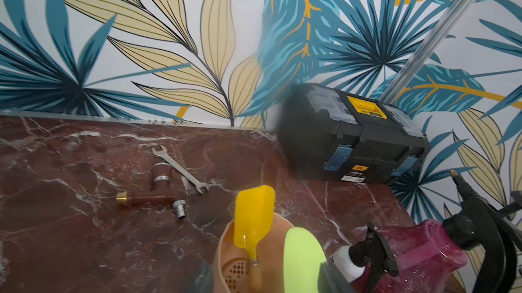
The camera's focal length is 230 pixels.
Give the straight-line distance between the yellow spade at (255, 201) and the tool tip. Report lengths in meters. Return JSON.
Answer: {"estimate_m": 0.238}
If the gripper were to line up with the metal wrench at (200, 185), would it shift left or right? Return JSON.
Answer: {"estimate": "left"}
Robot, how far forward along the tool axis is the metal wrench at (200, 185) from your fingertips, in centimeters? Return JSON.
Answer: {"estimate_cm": 33.0}
